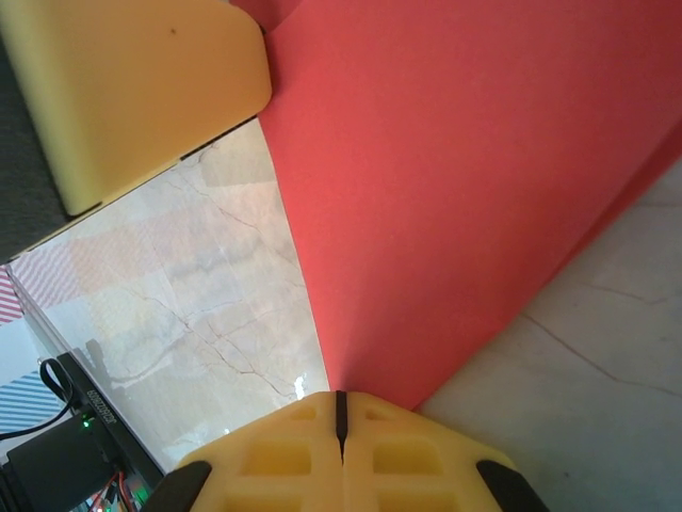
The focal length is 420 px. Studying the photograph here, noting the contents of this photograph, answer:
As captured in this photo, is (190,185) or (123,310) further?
(123,310)

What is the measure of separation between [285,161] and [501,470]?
6.5 centimetres

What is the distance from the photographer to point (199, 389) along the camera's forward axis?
0.553 feet

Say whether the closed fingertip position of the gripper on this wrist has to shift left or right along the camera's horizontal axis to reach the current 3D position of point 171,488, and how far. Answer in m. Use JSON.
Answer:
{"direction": "left", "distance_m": 0.024}

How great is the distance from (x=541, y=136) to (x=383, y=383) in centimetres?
5.4

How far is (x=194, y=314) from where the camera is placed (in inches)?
5.71

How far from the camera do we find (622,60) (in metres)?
0.043

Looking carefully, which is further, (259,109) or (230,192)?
(230,192)

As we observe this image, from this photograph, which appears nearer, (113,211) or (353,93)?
(353,93)

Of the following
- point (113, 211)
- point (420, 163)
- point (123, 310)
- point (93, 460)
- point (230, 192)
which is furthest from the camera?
point (93, 460)

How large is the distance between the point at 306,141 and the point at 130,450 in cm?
30.9

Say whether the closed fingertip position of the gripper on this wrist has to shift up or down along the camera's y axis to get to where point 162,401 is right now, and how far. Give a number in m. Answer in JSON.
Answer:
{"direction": "down", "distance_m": 0.040}

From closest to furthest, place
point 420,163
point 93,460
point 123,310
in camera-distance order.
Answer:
point 420,163
point 123,310
point 93,460

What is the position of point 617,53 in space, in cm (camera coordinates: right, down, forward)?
(2.9, -2.1, 4.3)

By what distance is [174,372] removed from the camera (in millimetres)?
185

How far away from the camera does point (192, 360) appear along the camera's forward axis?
16.3 centimetres

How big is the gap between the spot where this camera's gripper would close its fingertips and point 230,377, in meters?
0.062

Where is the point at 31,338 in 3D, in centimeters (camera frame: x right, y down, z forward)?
(-40.6, 10.8, 55.3)

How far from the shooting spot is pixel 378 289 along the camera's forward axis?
3.00 inches

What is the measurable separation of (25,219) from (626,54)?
0.236 feet

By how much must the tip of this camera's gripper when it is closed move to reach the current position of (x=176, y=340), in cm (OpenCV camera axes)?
(-6.6, -0.2, 7.5)

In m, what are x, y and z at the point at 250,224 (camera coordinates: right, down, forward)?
(-0.021, -0.008, 0.101)

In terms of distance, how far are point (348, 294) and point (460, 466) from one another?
3.5 cm

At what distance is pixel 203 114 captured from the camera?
65 millimetres

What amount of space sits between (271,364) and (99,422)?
28.3 cm

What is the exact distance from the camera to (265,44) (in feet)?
0.250

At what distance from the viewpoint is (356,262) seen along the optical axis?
78 millimetres
